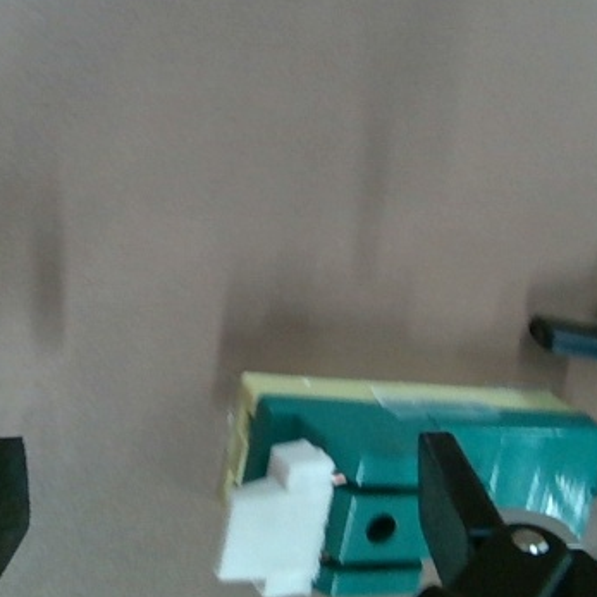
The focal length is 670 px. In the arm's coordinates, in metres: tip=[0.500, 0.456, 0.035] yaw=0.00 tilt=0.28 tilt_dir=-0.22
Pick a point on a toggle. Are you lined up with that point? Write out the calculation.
Toggle: at (272, 541)
Where the gripper would land: (194, 379)
Error right in the image ≈ 0.011 m
Error up in the image ≈ -0.026 m
Image right, in the arm's axes = (cos(yaw), sin(yaw)) = (cos(0.00), sin(0.00)) = (1.000, 0.000)
Image up, in the arm's axes = (-sin(yaw), cos(yaw)) = (0.000, 1.000)
Move = error right × image right + error up × image up = 0.011 × (1.000, 0.000) + (-0.026) × (0.000, 1.000) = (0.011, -0.026) m
Goal = tip + move = (0.500, 0.456) + (0.011, -0.026) = (0.511, 0.430) m
Distance to move = √(0.011² + (-0.026)²) = 0.028 m
Lined up (within 0.02 m)? 0.028 ≥ 0.02, so no
